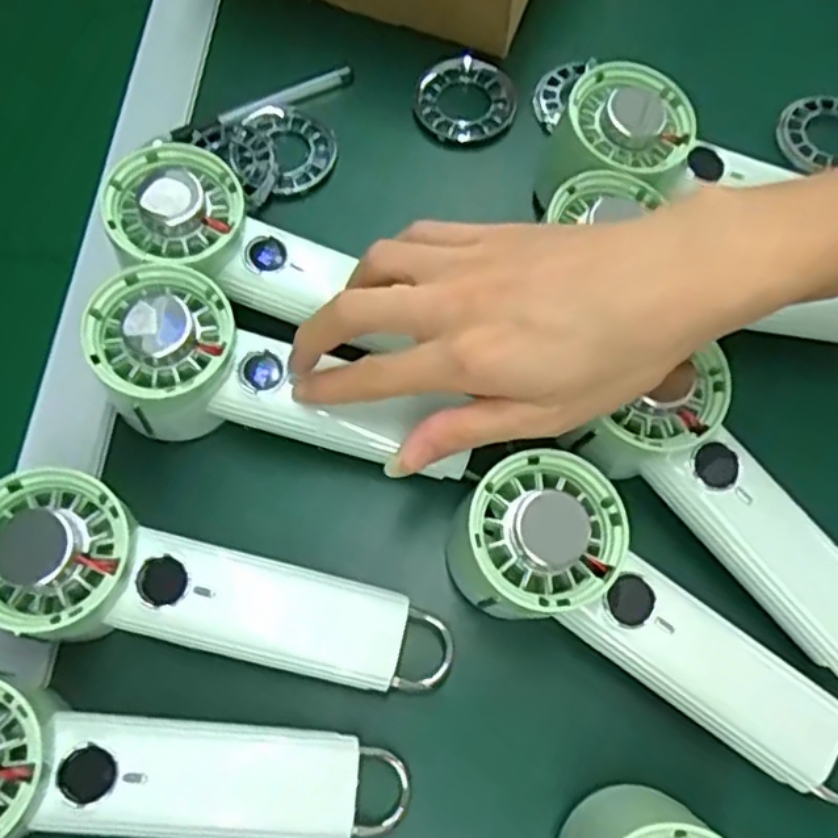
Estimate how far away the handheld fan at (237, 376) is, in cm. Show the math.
Opposite edges: (85, 311), (389, 458)
Physical span ≈ 15.4 cm
Span in pixels = √((389 - 85)² + (458 - 311)²) = 338 px
Focal length ≈ 790 px
Distance = focal length × physical span / span in pixels = 790 × 15.4 / 338 = 36.0 cm
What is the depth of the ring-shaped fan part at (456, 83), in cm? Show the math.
Opposite edges: (414, 100), (516, 101)
Physical span ≈ 6.0 cm
Span in pixels = √((516 - 414)² + (101 - 100)²) = 102 px
Distance = focal length × physical span / span in pixels = 790 × 6.0 / 102 = 46.5 cm
